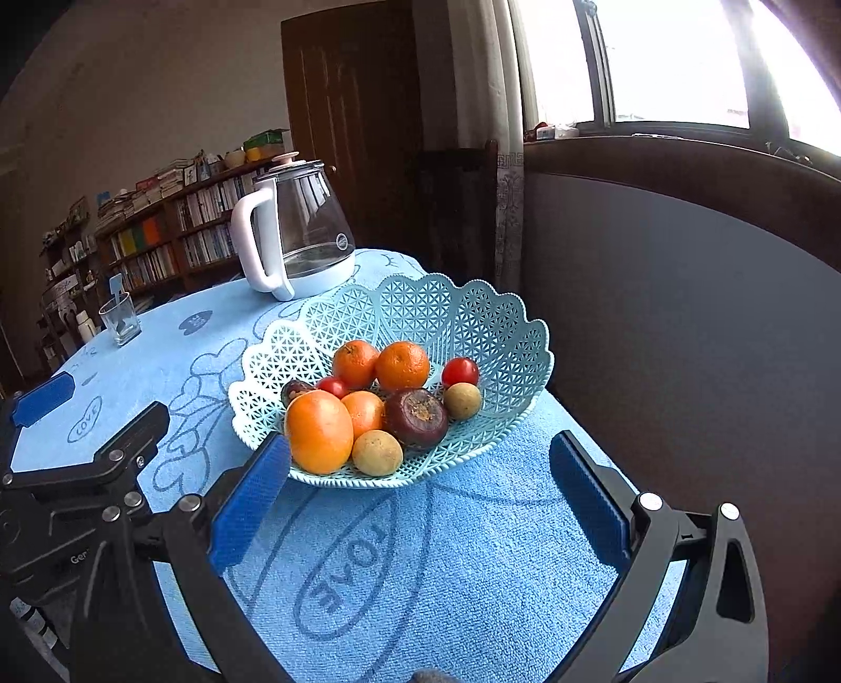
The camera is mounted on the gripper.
> If the two were slid sideways, each keeping its distance from the camera, until they overlapped in the picture, which of the small round yellow-brown fruit seen at (378, 454) or the kettle would be partly hidden?
the kettle
> After applying np.flipud to the image, which would appear higher, the kettle or the small round yellow-brown fruit seen at (378, 454)?
the small round yellow-brown fruit
> If the kettle and the small round yellow-brown fruit seen at (378, 454) swapped places, would the kettle end up closer to the camera than it is now?
yes
